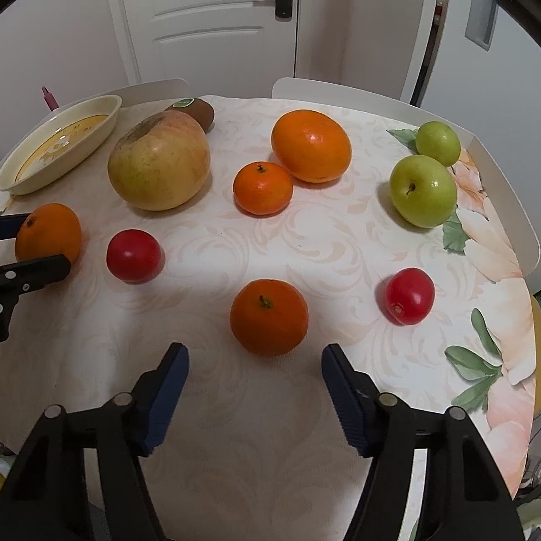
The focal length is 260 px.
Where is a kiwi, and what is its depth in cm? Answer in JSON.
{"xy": [195, 107], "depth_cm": 18.8}
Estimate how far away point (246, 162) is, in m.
0.19
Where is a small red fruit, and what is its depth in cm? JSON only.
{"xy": [410, 290], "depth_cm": 11.2}
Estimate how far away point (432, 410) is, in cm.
10.3
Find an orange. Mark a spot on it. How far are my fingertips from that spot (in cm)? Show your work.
Where the fingertips would meet: at (255, 354), depth ≈ 12.9 cm
Orange: at (269, 311), depth ≈ 10.2 cm
Forward = object depth − fingertip depth = 10.2 − 12.9 = -2.7 cm
Right of the fingertips ≈ 0.6 cm
Down from the fingertips ≈ -2.6 cm
Total distance = √(forward² + right² + down²) = √((-2.7)² + 0.6² + (-2.6)²) = 3.8 cm
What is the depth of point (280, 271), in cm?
14.4
